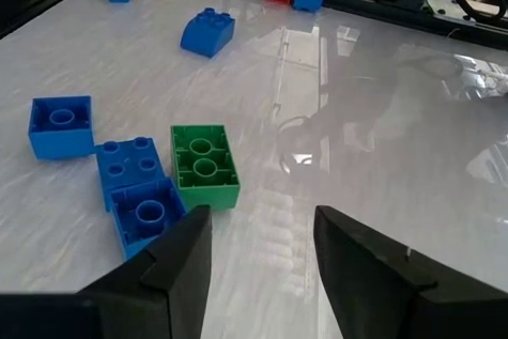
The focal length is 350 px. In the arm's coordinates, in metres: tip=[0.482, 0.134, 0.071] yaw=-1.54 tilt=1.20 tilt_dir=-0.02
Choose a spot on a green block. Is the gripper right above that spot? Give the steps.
Green block: at (202, 166)
Spot straight below the gripper: (225, 317)
Error right in the image ≈ -0.017 m
Error up in the image ≈ 0.069 m
Image right, in the arm's axes = (cos(yaw), sin(yaw)) = (cos(-1.54), sin(-1.54)) = (0.031, -1.000)
Image up, in the arm's axes = (-sin(yaw), cos(yaw)) = (1.000, 0.031)
Move = error right × image right + error up × image up = -0.017 × (0.031, -1.000) + 0.069 × (1.000, 0.031) = (0.068, 0.019) m
Target = tip + move = (0.482, 0.134) + (0.068, 0.019) = (0.550, 0.153) m
Distance to move = √(0.068² + 0.019²) = 0.071 m
Lined up (within 0.02 m)? 0.071 ≥ 0.02, so no
